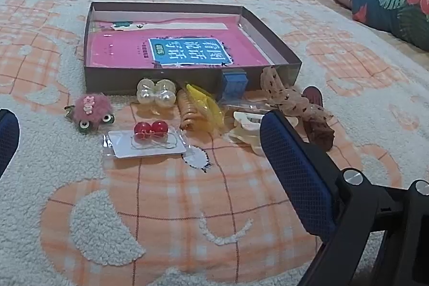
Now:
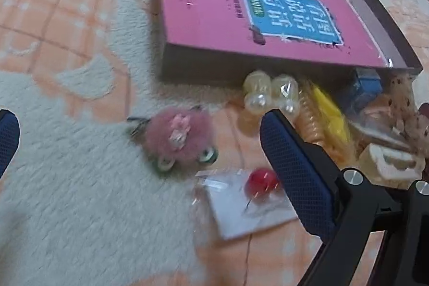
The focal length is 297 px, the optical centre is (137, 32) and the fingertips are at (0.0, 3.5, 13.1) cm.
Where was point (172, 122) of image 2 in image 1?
[84, 100]
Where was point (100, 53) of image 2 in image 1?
[52, 83]
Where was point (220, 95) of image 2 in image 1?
[126, 99]
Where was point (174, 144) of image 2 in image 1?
[86, 111]
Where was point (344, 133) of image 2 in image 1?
[209, 107]
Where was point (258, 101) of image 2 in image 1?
[144, 94]
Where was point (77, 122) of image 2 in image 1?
[37, 114]
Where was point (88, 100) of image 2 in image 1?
[44, 105]
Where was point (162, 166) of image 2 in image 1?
[82, 126]
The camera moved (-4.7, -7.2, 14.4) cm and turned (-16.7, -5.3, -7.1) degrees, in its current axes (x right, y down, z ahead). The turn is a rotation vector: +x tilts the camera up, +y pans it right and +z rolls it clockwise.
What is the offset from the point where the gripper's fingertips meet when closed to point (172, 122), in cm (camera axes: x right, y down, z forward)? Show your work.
Same point in image 1: (84, 100)
Lens distortion: small
Corrected for the turn = (84, 100) rotated by (16.7, 5.3, 7.1) degrees = (110, 7)
Shift in y = 7 - 122 = -115 px
Pixels from centre = 7 - 32 = -25 px
Depth = (focal length * move down - pixels from centre * move ahead) / shift = (297 * (-7.2) - (-25) * 14.4) / (-115) = (-2138.4 - (-360)) / (-115) = -1778.4 / (-115) = 15.5 cm
Right of the camera = (x - centre x) * depth / focal length = (172 - 137) * 15.5 / 297 = 1.8 cm
Down from the camera = (y - centre y) * depth / focal length = (122 - 32) * 15.5 / 297 = 4.7 cm
From the fingertips = (right, down, depth) - fingertips = (1.8, 4.7, 15.5) - (0.0, 3.5, 13.1) = (1.8, 1.2, 2.4) cm
Would closing now pinch that exact spot? no
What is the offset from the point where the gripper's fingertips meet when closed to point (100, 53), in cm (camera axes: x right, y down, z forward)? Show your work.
Same point in image 1: (52, 83)
Lens distortion: small
Corrected for the turn = (52, 83) rotated by (16.7, 5.3, 7.1) degrees = (81, -13)
Shift in y = -13 - 53 = -66 px
Pixels from centre = -13 - 32 = -45 px
Depth = (focal length * move down - pixels from centre * move ahead) / shift = (297 * (-7.2) - (-45) * 14.4) / (-66) = (-2138.4 - (-648)) / (-66) = -1490.4 / (-66) = 22.6 cm
Right of the camera = (x - centre x) * depth / focal length = (100 - 137) * 22.6 / 297 = -2.8 cm
Down from the camera = (y - centre y) * depth / focal length = (53 - 32) * 22.6 / 297 = 1.6 cm
From the fingertips = (right, down, depth) - fingertips = (-2.8, 1.6, 22.6) - (0.0, 3.5, 13.1) = (-2.8, -1.9, 9.5) cm
Would closing now pinch that exact spot? no
